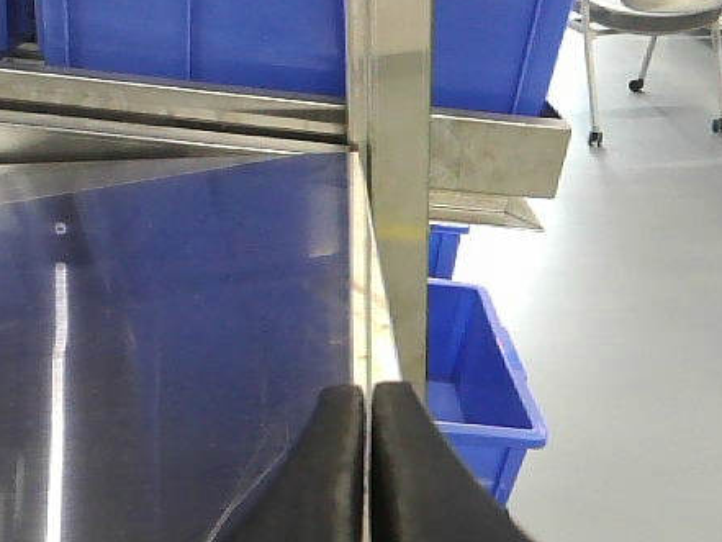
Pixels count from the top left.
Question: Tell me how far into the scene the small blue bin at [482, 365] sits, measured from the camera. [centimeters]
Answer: 117.7 centimeters

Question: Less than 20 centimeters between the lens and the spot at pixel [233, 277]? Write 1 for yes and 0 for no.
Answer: 0

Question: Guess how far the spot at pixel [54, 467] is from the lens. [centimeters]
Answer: 32.9 centimeters

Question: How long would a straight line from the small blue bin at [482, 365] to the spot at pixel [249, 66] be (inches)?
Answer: 24.9 inches

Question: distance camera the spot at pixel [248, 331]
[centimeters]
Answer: 41.4 centimeters

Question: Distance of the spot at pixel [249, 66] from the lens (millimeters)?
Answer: 701 millimeters

